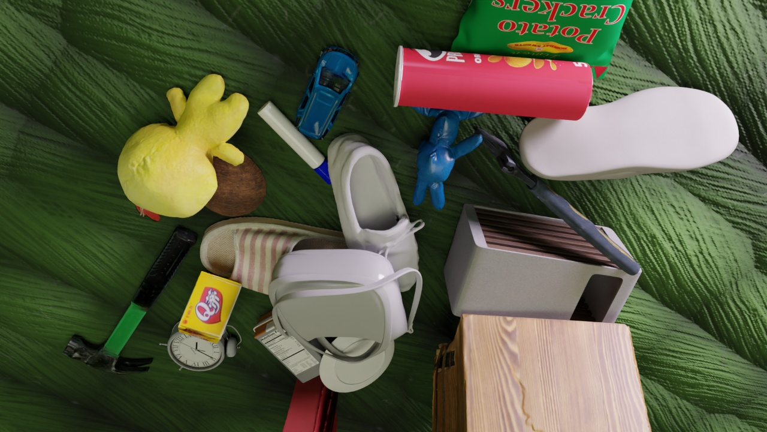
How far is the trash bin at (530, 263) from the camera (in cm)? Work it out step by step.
Edges: (444, 265), (640, 274)
True span across the line of sight ≈ 27.8 cm
Apparent span = √((640 − 444)² + (274 − 265)²) = 196 px
Focal length ≈ 550 px
Distance = focal length × true span / apparent span = 550 × 27.8 / 196 = 78.0 cm
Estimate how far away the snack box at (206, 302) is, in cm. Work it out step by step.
Edges: (222, 277), (198, 337)
True span across the line of sight ≈ 9.4 cm
Apparent span = √((222 − 198)² + (337 − 277)²) = 65 px
Distance = focal length × true span / apparent span = 550 × 9.4 / 65 = 79.5 cm
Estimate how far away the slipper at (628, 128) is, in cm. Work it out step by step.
Edges: (519, 147), (736, 121)
True span across the line of sight ≈ 28.2 cm
Apparent span = √((736 − 519)² + (147 − 121)²) = 219 px
Distance = focal length × true span / apparent span = 550 × 28.2 / 219 = 70.8 cm
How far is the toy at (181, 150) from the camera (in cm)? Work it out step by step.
Edges: (238, 93), (140, 208)
True span across the line of sight ≈ 18.9 cm
Apparent span = √((238 − 140)² + (208 − 93)²) = 151 px
Distance = focal length × true span / apparent span = 550 × 18.9 / 151 = 68.8 cm
